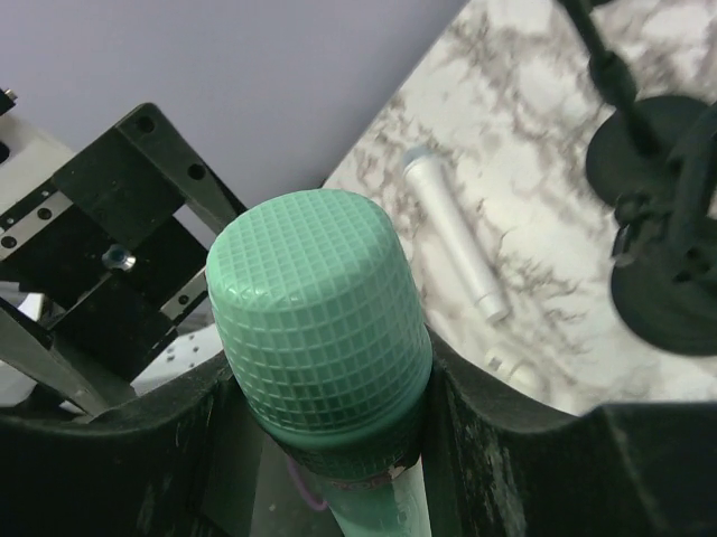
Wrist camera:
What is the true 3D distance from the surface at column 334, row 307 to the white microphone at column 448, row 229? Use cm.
42.0 centimetres.

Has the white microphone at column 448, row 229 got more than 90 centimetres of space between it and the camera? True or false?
False.

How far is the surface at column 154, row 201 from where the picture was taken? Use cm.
22.6 centimetres.

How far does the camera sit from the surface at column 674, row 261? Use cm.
17.4 centimetres.

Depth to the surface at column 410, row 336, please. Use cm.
9.0 centimetres.

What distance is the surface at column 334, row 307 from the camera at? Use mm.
74 millimetres.

